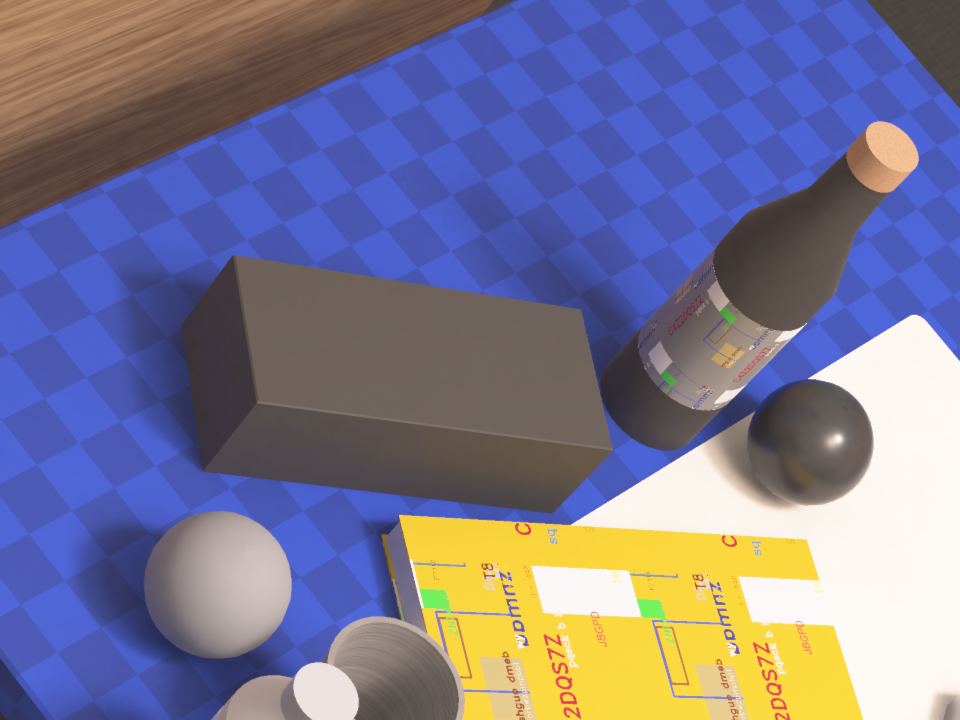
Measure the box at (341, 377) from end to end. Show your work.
Actual size ≈ 20.7 cm
Endpoints: (186, 359), (603, 409)
Size in pixels = sqrt((603 - 186)^2 + (409 - 359)^2) = 420 px
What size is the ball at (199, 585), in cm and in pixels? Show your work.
Actual size ≈ 6.5 cm
Endpoints: (145, 592), (290, 576)
Size in pixels = sqrt((290 - 145)^2 + (592 - 576)^2) = 146 px
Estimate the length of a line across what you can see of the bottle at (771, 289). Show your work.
Actual size ≈ 5.9 cm
Endpoints: (721, 240), (806, 323)
Size in pixels = sqrt((806 - 721)^2 + (323 - 240)^2) = 119 px
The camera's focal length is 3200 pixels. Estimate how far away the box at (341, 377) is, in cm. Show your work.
Distance = focal length * actual size / size in pixels = 3200 * 20.7 / 420 = 157.7 cm
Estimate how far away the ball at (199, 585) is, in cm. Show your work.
Distance = focal length * actual size / size in pixels = 3200 * 6.5 / 146 = 142.5 cm
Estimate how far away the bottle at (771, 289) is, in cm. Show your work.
Distance = focal length * actual size / size in pixels = 3200 * 5.9 / 119 = 158.7 cm
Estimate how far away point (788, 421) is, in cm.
166.1
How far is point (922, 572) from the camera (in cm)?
172.5
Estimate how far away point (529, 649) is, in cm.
153.5
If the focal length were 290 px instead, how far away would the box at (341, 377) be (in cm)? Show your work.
Distance = focal length * actual size / size in pixels = 290 * 20.7 / 420 = 14.3 cm
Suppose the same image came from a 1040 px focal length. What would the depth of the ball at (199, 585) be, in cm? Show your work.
Distance = focal length * actual size / size in pixels = 1040 * 6.5 / 146 = 46.3 cm
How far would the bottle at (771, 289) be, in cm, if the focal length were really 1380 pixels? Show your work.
Distance = focal length * actual size / size in pixels = 1380 * 5.9 / 119 = 68.4 cm
